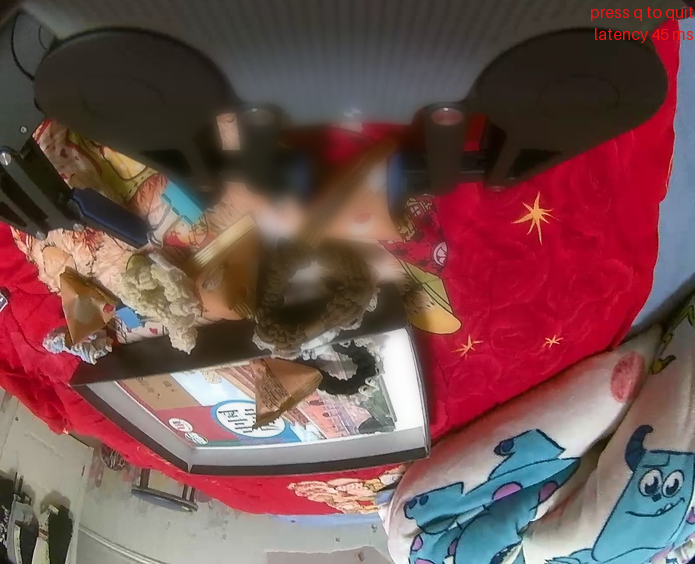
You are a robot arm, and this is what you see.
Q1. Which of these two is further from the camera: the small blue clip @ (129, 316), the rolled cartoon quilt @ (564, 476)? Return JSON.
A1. {"estimate": "rolled cartoon quilt"}

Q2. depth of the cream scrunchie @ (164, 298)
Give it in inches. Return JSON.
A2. {"estimate_in": 7}

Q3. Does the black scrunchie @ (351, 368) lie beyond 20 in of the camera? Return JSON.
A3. {"estimate": false}

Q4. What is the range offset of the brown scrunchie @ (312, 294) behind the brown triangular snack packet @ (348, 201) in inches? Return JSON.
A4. {"estimate_in": 3}

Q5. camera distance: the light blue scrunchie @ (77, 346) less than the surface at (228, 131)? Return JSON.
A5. {"estimate": false}

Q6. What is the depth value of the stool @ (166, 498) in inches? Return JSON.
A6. {"estimate_in": 36}

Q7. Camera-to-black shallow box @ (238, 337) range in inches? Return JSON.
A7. {"estimate_in": 8}

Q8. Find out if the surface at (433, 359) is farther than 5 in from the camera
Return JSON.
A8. {"estimate": true}

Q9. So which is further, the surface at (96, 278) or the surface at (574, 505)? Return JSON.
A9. {"estimate": "surface at (574, 505)"}

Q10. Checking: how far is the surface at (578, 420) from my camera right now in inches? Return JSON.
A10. {"estimate_in": 10}

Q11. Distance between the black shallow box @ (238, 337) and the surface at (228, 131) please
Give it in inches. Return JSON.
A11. {"estimate_in": 5}

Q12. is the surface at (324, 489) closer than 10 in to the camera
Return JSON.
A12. {"estimate": false}

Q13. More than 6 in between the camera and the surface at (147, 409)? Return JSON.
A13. {"estimate": true}

